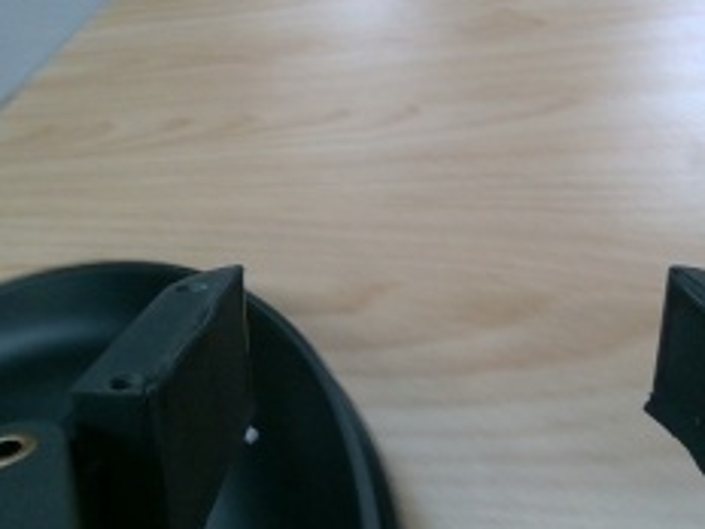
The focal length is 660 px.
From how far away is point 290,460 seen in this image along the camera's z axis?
158 millimetres

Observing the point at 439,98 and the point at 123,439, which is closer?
the point at 123,439

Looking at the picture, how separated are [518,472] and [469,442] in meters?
0.015

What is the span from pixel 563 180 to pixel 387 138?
79mm

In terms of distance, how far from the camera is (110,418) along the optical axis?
69mm

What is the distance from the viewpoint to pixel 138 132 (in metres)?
0.340

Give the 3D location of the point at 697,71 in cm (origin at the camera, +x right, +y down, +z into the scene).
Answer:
(13.3, -7.4, 24.5)

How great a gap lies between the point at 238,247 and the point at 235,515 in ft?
0.372

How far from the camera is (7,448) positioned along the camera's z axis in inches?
2.71

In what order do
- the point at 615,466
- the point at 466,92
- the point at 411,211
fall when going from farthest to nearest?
the point at 466,92 → the point at 411,211 → the point at 615,466

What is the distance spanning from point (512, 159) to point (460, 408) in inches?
4.10

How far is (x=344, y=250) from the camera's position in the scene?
238 mm

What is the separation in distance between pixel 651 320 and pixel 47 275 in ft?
0.604

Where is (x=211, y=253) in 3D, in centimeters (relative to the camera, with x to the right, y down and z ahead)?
(-5.4, -0.4, 25.8)

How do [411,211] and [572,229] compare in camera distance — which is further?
[411,211]

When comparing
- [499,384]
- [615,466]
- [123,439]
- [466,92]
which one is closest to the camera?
[123,439]

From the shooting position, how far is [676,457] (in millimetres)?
155

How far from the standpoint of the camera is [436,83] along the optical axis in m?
0.291

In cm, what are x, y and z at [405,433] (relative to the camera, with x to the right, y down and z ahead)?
(1.5, 4.7, 18.2)

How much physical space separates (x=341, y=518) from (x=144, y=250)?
6.58 inches

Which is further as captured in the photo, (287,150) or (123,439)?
(287,150)

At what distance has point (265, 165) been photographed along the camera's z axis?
28.8cm

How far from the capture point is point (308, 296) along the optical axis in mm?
228
